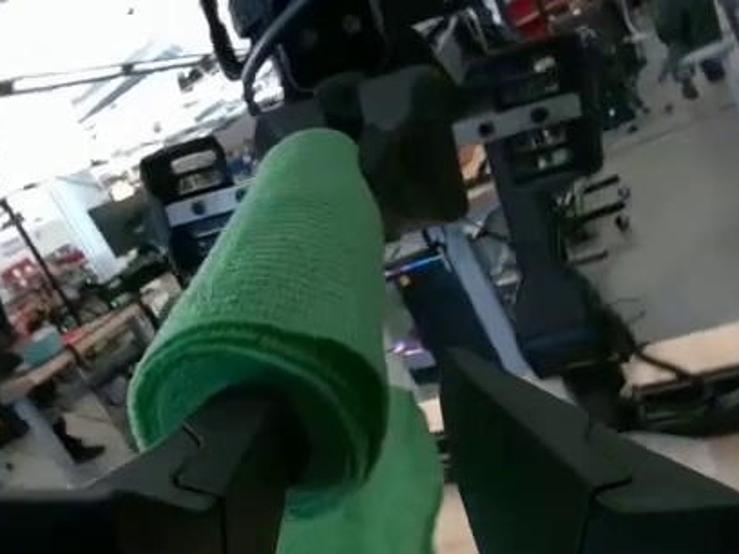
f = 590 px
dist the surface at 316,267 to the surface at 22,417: 153.4 inches
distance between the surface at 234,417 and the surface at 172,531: 1.4 inches
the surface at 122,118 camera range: 192.9 inches
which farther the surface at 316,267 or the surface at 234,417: The surface at 316,267
